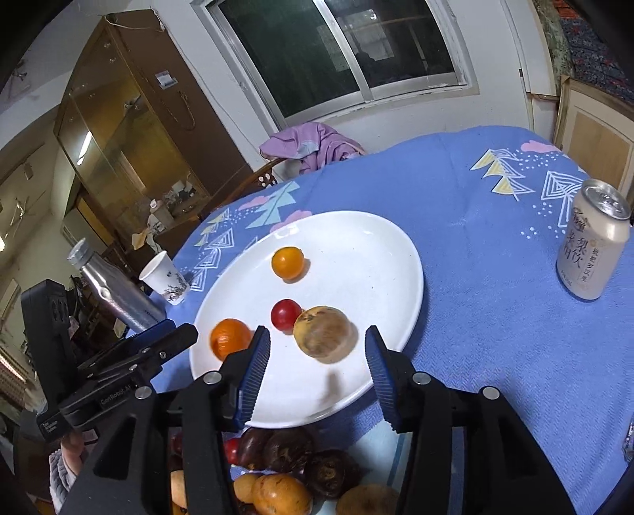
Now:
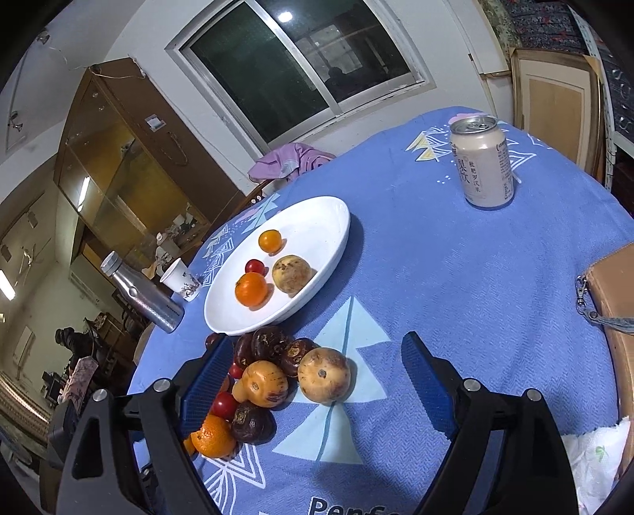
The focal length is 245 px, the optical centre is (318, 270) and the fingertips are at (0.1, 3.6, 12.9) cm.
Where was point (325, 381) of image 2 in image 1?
out of view
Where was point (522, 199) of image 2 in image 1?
[612, 296]
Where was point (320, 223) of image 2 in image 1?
[361, 252]
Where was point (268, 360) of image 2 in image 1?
[289, 476]
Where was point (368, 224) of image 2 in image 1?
[434, 271]
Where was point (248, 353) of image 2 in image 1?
[259, 457]
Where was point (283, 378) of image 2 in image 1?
[310, 501]
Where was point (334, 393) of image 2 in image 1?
out of view
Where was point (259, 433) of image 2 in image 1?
out of view
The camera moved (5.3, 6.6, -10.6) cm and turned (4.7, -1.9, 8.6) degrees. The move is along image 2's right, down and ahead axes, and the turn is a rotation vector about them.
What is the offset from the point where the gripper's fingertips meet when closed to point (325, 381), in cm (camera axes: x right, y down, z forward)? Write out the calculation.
Match in image 1: out of view, so can't triangulate
Depth by eye: about 16.9 cm
Right of the camera: about 0.5 cm
Down from the camera: about 8.3 cm
Offset = (right, down, depth) - fingertips = (0.5, 8.3, 16.9) - (0.1, 3.6, 12.9) = (0.4, 4.7, 4.0) cm
Between the fingers? no
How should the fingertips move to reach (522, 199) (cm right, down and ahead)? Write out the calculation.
Match in image 1: (612, 296)
Lens distortion: too large to triangulate
Depth by eye: about 18.9 cm
Right of the camera: about 22.3 cm
Down from the camera: about -7.8 cm
Offset = (right, down, depth) - fingertips = (22.3, -7.8, 18.9) - (0.1, 3.6, 12.9) = (22.2, -11.4, 6.0) cm
Between the fingers? no
